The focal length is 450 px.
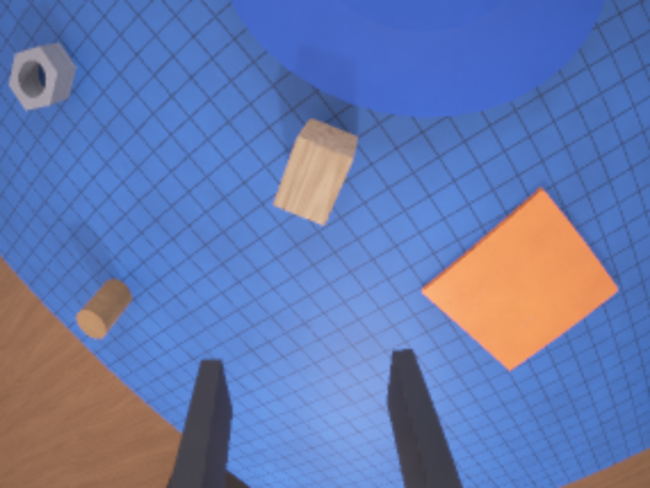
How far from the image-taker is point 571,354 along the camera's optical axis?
0.297 m

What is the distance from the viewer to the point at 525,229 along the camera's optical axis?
9.96 inches

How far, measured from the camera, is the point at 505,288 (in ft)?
0.898

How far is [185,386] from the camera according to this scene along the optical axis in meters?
0.362

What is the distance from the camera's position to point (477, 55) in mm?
206

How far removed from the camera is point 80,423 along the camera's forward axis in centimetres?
189.6

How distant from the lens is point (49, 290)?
33.3 centimetres

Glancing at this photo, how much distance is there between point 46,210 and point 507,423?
16.11 inches

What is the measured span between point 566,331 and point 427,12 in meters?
0.233

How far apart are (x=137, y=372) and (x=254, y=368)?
11.5 cm

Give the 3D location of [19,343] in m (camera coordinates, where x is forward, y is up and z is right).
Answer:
(1.677, -0.439, -1.390)

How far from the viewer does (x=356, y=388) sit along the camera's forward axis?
336mm

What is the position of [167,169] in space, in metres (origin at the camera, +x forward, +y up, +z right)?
(0.268, 0.047, -0.099)
